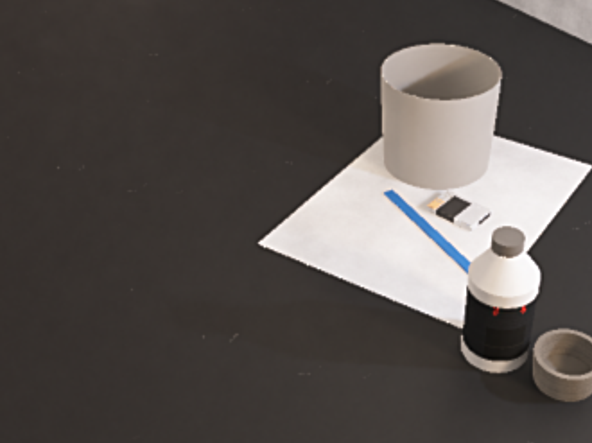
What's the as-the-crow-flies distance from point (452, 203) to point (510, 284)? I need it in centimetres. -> Around 27.7 cm.
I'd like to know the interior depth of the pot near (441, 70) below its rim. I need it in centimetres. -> Around 11.9 cm.
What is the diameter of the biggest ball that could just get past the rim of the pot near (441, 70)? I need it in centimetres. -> Around 14.3 cm.
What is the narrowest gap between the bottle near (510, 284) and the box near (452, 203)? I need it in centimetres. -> Around 15.4 cm.
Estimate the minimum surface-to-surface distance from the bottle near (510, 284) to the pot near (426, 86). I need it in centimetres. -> Around 23.7 cm.
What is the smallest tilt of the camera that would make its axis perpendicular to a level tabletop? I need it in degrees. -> Around 53 deg.
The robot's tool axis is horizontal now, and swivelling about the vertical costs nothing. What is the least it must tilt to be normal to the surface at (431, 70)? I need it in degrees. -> Around 2 deg.
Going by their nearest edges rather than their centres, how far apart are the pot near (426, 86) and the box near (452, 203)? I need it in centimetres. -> Around 1.1 cm.
